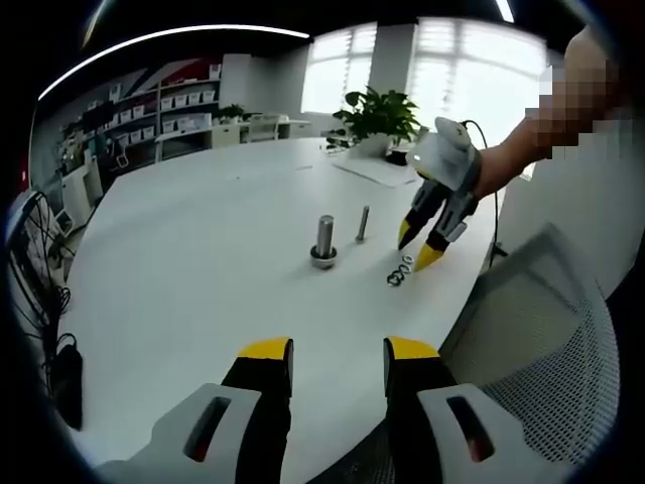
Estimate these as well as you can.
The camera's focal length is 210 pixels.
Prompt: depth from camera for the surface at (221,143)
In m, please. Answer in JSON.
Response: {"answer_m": 2.31}

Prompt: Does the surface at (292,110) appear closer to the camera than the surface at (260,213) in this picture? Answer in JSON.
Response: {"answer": false}

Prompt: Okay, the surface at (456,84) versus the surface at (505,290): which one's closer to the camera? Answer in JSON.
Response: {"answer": "surface at (505,290)"}

